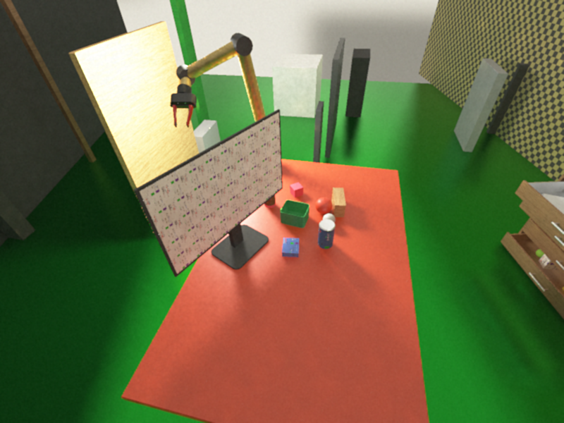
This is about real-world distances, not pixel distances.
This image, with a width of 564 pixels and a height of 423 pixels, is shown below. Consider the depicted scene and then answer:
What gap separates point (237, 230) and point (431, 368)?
52.72 inches

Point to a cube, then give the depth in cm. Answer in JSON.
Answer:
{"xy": [296, 189], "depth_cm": 147.1}

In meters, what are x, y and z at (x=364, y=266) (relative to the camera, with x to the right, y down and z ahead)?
(0.335, 0.224, 1.163)

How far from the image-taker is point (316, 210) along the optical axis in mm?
1391

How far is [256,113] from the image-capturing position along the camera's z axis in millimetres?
1474

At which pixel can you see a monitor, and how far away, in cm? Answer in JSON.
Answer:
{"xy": [216, 197], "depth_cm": 100.8}

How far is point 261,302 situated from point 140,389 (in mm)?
448

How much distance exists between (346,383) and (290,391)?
167 mm

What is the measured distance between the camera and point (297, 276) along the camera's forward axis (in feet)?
3.739

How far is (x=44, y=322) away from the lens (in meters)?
1.859

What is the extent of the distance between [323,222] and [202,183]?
519mm

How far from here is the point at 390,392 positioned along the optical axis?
831 mm

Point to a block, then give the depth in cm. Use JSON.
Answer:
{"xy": [338, 202], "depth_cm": 134.8}

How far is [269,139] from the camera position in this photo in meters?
1.125

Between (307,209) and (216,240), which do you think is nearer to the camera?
(216,240)

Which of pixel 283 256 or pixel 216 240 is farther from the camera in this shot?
pixel 283 256

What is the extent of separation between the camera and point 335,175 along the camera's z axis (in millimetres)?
1644

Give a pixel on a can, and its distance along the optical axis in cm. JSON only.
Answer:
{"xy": [326, 234], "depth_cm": 117.1}

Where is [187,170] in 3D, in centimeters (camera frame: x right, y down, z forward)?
(-28.1, -12.3, 85.7)

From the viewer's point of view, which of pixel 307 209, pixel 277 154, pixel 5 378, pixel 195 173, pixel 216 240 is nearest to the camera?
pixel 195 173

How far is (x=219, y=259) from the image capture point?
120.3 centimetres
